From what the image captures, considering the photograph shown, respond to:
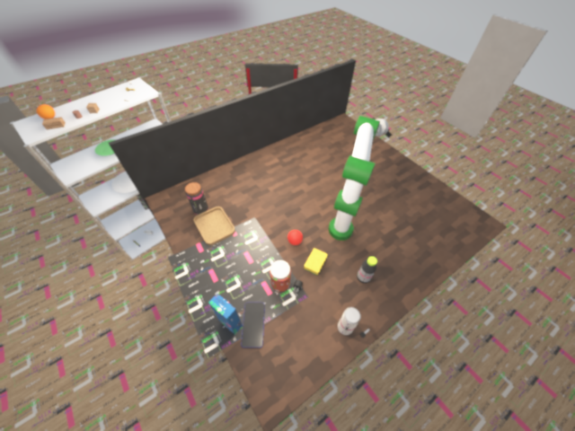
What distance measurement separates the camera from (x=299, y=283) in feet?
3.379

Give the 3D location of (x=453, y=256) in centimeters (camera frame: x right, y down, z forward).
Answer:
(69.0, 17.0, 114.7)

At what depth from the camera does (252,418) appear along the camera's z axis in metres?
1.484

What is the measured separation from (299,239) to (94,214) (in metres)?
1.303

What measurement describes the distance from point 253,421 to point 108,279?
1360 mm

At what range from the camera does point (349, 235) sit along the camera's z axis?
1.167 m

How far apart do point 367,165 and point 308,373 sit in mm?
700

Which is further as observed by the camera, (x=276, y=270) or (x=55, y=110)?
(x=55, y=110)

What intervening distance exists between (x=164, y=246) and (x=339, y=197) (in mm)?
1608

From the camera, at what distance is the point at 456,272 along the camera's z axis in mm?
2020

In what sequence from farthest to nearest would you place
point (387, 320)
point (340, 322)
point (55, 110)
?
point (55, 110) > point (387, 320) > point (340, 322)

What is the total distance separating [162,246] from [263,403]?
1609 millimetres

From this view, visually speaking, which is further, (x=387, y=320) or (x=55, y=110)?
(x=55, y=110)

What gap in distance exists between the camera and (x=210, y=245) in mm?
1166

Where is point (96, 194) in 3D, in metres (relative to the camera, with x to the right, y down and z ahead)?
(-1.201, -0.133, 1.734)

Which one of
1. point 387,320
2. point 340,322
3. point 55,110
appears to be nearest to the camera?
point 340,322

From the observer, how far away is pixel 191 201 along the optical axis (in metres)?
1.185

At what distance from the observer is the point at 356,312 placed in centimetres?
86.8

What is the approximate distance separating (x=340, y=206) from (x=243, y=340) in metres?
0.586

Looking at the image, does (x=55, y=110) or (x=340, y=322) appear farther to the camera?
(x=55, y=110)

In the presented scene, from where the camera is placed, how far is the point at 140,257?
2.070 m

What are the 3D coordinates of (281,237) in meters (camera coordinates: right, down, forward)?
(-0.025, 0.095, 1.195)

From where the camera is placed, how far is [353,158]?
933 mm
